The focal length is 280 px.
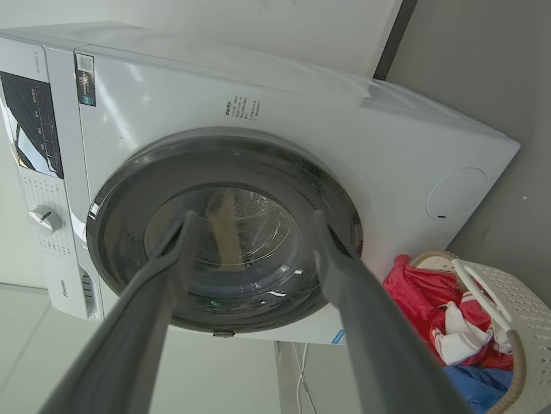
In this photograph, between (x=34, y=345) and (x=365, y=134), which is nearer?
(x=365, y=134)

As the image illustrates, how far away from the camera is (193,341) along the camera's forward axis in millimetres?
1401

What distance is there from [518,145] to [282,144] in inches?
16.36

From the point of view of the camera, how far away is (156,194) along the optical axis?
1.393 feet

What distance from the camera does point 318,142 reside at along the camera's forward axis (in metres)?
0.443

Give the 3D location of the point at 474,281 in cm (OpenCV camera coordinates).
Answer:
(28.7, 10.7, 42.8)

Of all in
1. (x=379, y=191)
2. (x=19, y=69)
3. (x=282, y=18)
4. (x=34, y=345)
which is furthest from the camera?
(x=34, y=345)

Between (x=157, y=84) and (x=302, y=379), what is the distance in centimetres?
138.3

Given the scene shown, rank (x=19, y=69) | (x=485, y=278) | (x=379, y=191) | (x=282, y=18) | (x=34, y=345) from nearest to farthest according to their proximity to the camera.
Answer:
(x=19, y=69) → (x=485, y=278) → (x=379, y=191) → (x=282, y=18) → (x=34, y=345)

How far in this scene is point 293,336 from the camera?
2.455 feet

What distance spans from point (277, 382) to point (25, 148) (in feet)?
4.619

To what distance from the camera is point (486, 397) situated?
1.386 ft

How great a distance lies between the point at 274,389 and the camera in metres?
1.339

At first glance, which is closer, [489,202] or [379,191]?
[379,191]

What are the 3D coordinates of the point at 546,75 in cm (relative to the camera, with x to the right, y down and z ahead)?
(46.7, -22.6, 50.0)

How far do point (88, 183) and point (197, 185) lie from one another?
18.8 centimetres

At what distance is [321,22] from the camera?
0.876 metres

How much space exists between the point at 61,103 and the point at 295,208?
38.2 cm

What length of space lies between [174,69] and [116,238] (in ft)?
0.963

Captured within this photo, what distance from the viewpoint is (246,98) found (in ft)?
1.286

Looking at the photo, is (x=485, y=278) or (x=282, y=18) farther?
(x=282, y=18)

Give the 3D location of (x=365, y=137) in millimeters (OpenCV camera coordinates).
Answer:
(137, -108, 449)

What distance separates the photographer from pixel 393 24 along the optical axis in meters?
0.900
